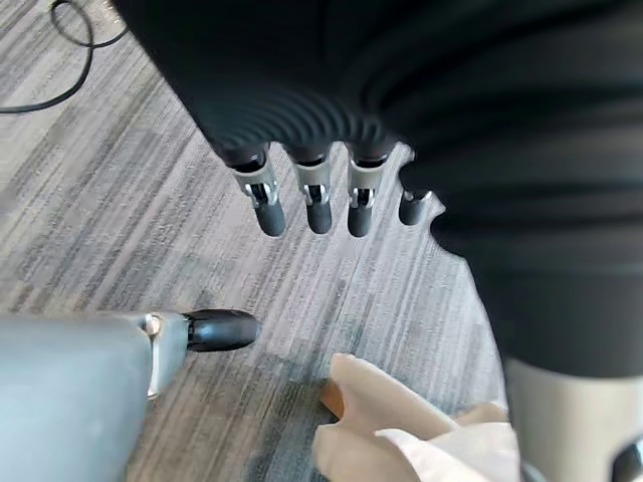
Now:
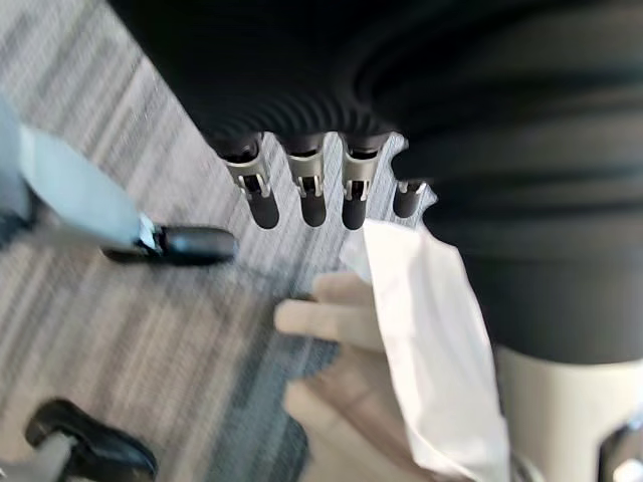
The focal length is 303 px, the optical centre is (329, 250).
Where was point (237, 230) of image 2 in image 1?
[260, 314]
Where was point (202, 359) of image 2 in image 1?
[215, 449]
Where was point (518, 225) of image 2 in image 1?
on the gripper
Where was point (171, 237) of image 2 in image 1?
[197, 325]
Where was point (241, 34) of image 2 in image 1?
on the gripper
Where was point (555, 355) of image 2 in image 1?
on the gripper
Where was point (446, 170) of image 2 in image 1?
on the gripper
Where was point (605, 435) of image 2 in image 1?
on the gripper
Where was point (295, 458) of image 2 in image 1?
out of view
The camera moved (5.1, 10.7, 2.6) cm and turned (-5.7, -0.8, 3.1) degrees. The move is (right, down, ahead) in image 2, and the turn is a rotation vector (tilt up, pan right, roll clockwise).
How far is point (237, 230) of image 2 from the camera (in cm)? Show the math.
Same point in image 1: (260, 314)
Lens distortion: small
Without the rotation = (260, 314) rotated by (5.7, 0.8, -3.1) degrees = (268, 286)
Disparity in y = 286 - 230 = 56 px
Pixels from centre = 286 - 250 = 36 px
Depth = (focal length × move down - pixels from centre × move ahead) / disparity = (303 × 10.7 - 36 × 2.6) / 56 = (3242.1 - 93.6) / 56 = 3148.5 / 56 = 56.2 cm
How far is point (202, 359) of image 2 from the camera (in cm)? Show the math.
Same point in image 1: (215, 449)
Lens distortion: small
Without the rotation = (215, 449) rotated by (5.7, 0.8, -3.1) degrees = (236, 413)
Disparity in y = 413 - 359 = 54 px
Pixels from centre = 413 - 250 = 163 px
Depth = (focal length × move down - pixels from centre × move ahead) / disparity = (303 × 10.7 - 163 × 2.6) / 54 = (3242.1 - 423.8) / 54 = 2818.3 / 54 = 52.2 cm
